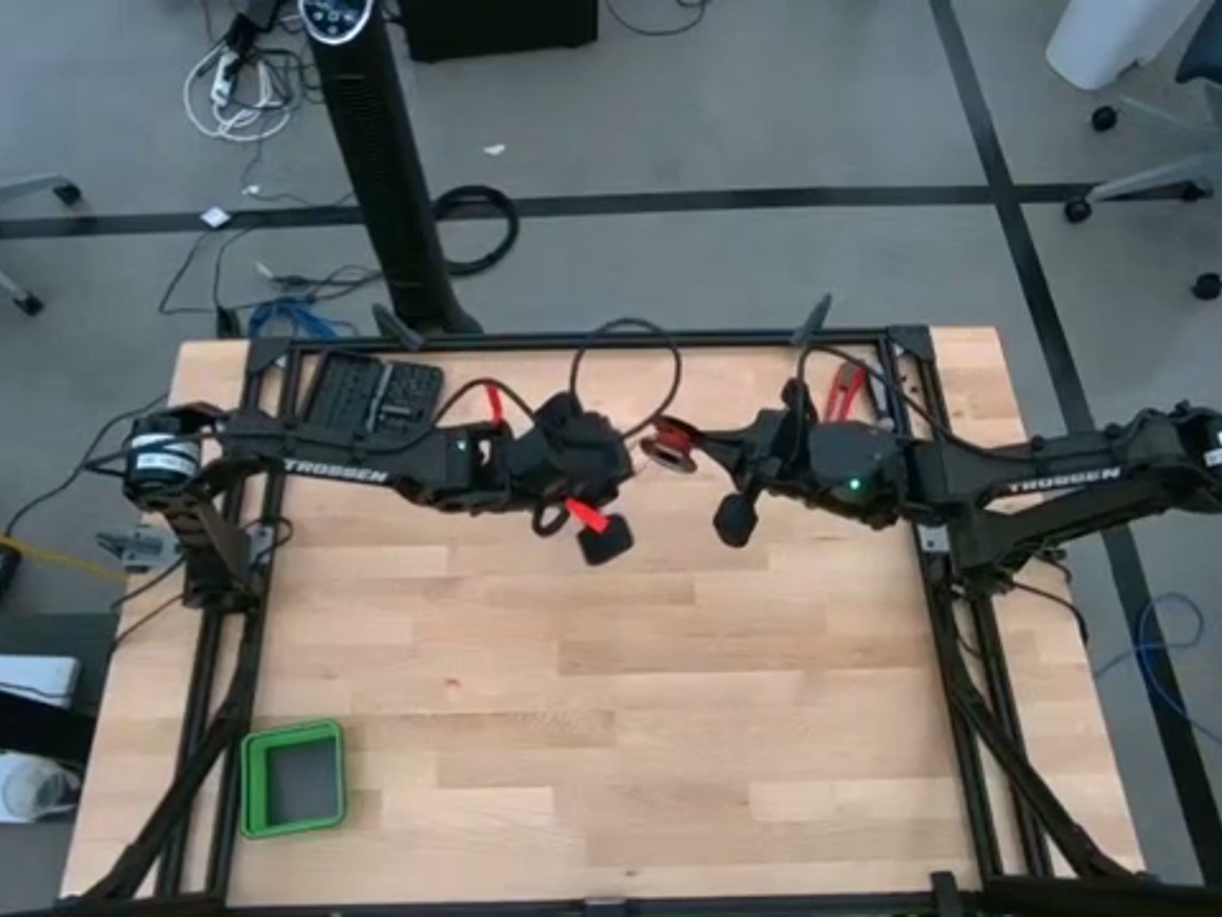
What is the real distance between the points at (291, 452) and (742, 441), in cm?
45.0
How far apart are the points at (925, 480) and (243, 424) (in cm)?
61.3
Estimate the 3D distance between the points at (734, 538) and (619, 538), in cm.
11.7
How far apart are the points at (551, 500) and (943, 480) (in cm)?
37.7
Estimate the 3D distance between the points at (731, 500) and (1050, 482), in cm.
28.5
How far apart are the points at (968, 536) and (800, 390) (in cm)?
27.1
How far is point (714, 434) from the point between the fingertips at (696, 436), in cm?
2.4
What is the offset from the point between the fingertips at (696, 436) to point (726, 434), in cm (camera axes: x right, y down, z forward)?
2.9, -0.2, -2.4
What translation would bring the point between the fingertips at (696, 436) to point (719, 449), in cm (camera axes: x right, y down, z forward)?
2.0, 1.4, -3.1
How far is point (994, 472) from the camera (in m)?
0.744
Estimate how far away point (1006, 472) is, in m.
0.740
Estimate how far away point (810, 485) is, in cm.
80.0
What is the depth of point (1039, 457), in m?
0.732
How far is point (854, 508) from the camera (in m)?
0.784
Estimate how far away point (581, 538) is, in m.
0.873
